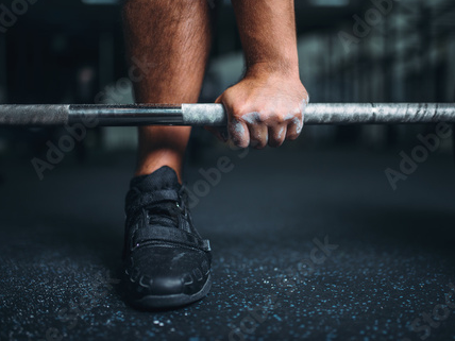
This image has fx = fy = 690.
Operator: Checking: how far is the black sneaker from my camera right now?
Robot: 89.3cm
Operator: How far does point column 259, row 21 lie from the point of view of this shot?
Robot: 94.0cm
Operator: Camera distance of point column 275, row 24?
Robot: 93.8cm
Operator: Need depth of point column 164, row 238 from the camera.
Robot: 89.9cm
